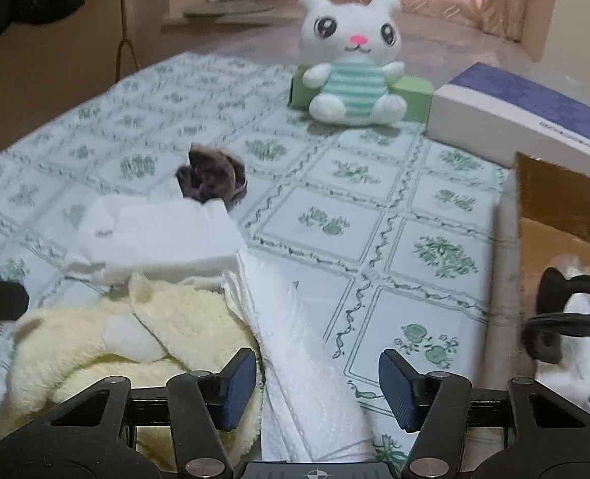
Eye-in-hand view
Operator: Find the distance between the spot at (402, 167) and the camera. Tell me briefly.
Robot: Close to 38.1 cm.
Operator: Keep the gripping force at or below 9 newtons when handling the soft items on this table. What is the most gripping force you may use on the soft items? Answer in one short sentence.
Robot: I may use at most 9 newtons of gripping force.
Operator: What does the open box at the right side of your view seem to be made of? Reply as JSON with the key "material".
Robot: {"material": "cardboard"}
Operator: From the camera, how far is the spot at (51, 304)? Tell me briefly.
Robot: It's roughly 23.1 cm from the lens.
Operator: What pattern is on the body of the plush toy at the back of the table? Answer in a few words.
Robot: Green and white stripes
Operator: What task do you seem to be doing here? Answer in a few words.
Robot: Sorting or tidying cloth items
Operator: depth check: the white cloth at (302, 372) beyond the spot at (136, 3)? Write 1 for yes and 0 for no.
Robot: 0
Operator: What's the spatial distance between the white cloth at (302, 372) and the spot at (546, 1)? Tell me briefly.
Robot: 142.8 cm
